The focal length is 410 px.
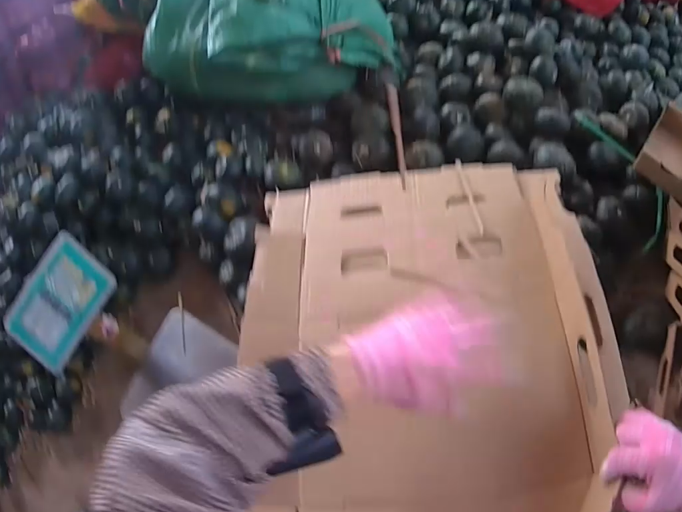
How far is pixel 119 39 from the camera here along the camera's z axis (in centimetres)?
151.9

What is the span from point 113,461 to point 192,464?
0.054 m

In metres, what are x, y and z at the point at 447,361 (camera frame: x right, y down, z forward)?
(0.091, 0.094, 0.343)

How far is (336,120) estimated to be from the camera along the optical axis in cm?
102.7

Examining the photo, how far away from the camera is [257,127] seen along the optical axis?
111.0cm

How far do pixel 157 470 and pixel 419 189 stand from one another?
0.453m

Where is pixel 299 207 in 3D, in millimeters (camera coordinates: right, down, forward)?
(-59, -67, 577)

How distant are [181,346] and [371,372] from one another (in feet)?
2.080

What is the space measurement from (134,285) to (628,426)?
43.05 inches

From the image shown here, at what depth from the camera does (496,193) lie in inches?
20.15

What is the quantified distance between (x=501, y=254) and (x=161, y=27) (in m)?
1.114

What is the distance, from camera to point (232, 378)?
29.1 cm

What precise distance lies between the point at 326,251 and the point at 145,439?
1.085 ft

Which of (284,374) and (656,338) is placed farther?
(656,338)

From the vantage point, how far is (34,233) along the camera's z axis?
3.091ft

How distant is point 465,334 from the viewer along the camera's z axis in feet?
1.170

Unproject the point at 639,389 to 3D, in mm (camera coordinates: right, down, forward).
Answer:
(591, 295, 640)

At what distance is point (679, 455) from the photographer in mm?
225

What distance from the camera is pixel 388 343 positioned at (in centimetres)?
35.2
